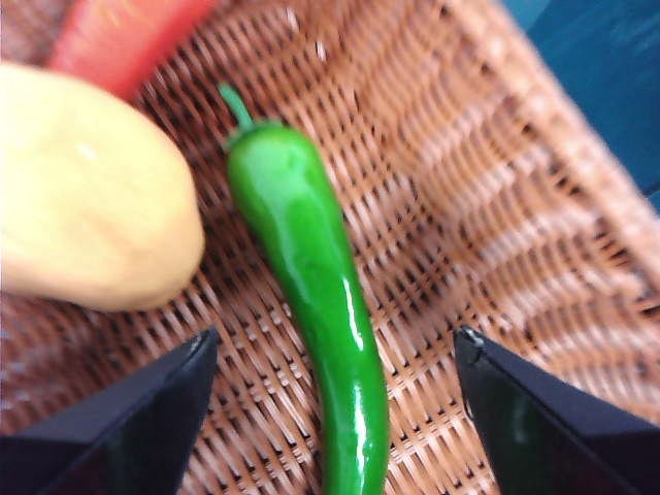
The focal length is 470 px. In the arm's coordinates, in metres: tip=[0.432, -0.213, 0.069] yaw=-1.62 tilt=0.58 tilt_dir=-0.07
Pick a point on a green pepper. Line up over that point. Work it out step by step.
Green pepper: pixel (315, 310)
Going straight down, the gripper lands at: (336, 343)
Offset right in the picture ≈ -0.008 m
Offset up in the picture ≈ 0.011 m
Picture right, in the arm's axes = (cos(yaw), sin(yaw)) = (cos(-1.62), sin(-1.62)) = (-0.049, -0.999)
Picture up, in the arm's axes = (-sin(yaw), cos(yaw)) = (0.999, -0.049)
Move = offset right × picture right + offset up × picture up = -0.008 × (-0.049, -0.999) + 0.011 × (0.999, -0.049) = (0.011, 0.007) m
New position = tip + move = (0.432, -0.213) + (0.011, 0.007) = (0.443, -0.206) m
Length of the move = √(0.011² + 0.007²) = 0.013 m
Lined up to begin with (within 0.02 m)? 0.013 < 0.02, so yes
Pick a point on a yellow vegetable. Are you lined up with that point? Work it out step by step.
Yellow vegetable: pixel (88, 197)
Going straight down, the gripper lands at: (336, 343)
Offset right in the picture ≈ -0.067 m
Offset up in the picture ≈ 0.038 m
Picture right, in the arm's axes = (cos(yaw), sin(yaw)) = (cos(-1.62), sin(-1.62)) = (-0.049, -0.999)
Picture up, in the arm's axes = (-sin(yaw), cos(yaw)) = (0.999, -0.049)
Move = offset right × picture right + offset up × picture up = -0.067 × (-0.049, -0.999) + 0.038 × (0.999, -0.049) = (0.041, 0.065) m
New position = tip + move = (0.432, -0.213) + (0.041, 0.065) = (0.473, -0.148) m
Length of the move = √(0.041² + 0.065²) = 0.077 m
Lined up (within 0.02 m)? 0.077 ≥ 0.02, so no
